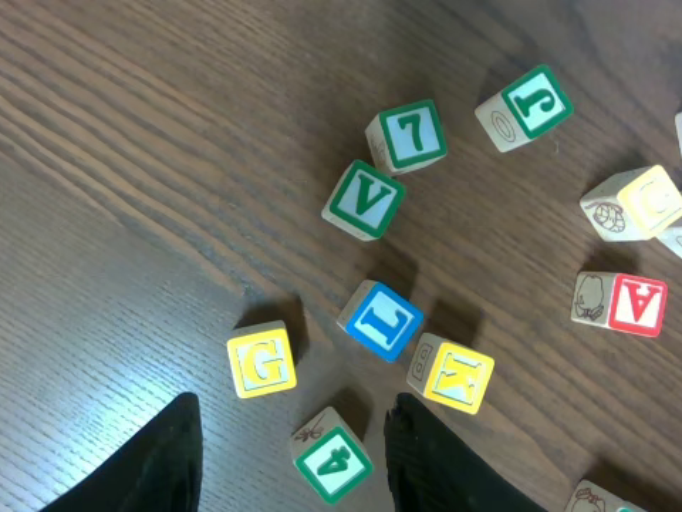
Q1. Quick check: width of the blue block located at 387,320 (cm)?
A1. 3.2

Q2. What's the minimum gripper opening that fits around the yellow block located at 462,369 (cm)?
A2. 2.9

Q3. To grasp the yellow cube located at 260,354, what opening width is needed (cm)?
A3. 3.0

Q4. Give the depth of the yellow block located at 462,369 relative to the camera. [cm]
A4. 23.2

